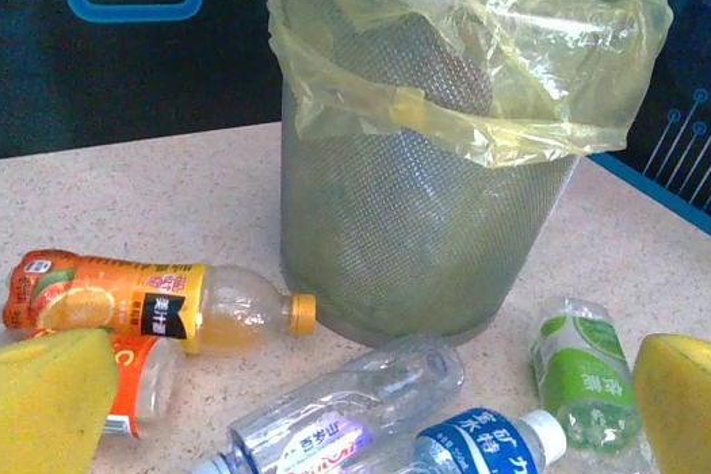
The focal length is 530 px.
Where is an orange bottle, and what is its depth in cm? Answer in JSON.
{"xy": [164, 309], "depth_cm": 35.2}
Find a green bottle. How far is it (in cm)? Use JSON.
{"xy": [583, 377], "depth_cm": 35.3}
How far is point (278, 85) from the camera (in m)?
0.680
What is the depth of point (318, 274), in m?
0.405
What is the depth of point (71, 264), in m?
0.356
